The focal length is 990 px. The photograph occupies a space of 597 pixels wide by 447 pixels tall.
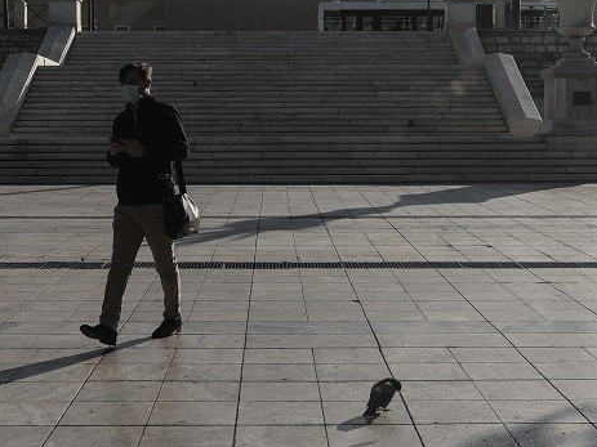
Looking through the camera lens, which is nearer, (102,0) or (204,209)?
(204,209)

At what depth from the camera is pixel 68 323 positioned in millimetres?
6656

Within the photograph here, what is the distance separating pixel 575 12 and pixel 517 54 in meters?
9.72

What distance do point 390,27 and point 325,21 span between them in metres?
2.76

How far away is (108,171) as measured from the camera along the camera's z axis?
1870 centimetres

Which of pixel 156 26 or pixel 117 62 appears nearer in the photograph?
pixel 117 62

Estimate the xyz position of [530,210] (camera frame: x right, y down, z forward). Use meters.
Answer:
(3.26, -0.19, 13.87)

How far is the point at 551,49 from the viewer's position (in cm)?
2984

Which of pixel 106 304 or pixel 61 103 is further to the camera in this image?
pixel 61 103

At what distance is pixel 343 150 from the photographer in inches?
765

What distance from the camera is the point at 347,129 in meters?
22.9

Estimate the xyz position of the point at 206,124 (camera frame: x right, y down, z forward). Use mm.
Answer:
(-2151, -2347, 23075)

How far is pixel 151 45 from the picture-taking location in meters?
27.9

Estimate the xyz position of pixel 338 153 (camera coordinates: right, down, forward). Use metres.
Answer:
(0.79, -1.38, 19.35)

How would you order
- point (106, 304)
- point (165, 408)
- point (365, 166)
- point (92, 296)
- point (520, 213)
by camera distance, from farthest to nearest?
point (365, 166) → point (520, 213) → point (92, 296) → point (106, 304) → point (165, 408)

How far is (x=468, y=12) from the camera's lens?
2845 cm

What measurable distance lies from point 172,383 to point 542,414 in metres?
1.88

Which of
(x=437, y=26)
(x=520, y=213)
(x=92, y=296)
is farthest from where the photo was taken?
(x=437, y=26)

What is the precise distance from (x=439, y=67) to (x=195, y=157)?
933cm

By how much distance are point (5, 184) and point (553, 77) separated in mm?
11380

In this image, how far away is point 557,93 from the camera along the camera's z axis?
68.1 feet

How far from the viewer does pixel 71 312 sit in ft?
23.0

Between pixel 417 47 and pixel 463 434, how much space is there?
2448 centimetres
